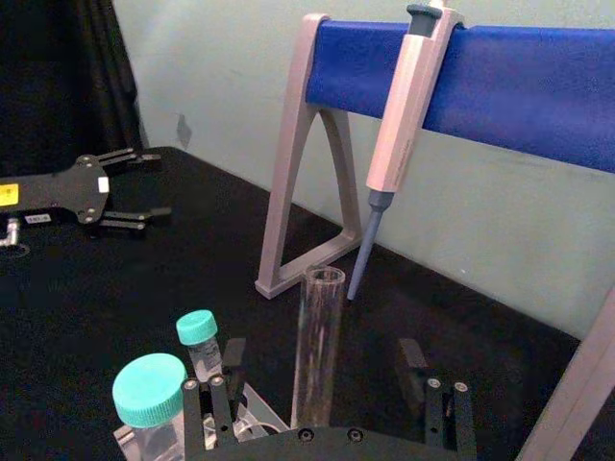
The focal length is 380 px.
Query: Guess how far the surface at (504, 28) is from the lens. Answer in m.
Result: 0.227 m
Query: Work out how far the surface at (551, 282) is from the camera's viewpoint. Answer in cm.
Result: 36.7 cm
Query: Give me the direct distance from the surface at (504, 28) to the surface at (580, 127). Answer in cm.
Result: 7.7 cm
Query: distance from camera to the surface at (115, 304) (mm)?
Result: 411 mm
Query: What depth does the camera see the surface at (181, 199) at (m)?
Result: 0.630 m
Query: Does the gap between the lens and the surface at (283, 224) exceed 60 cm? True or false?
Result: false
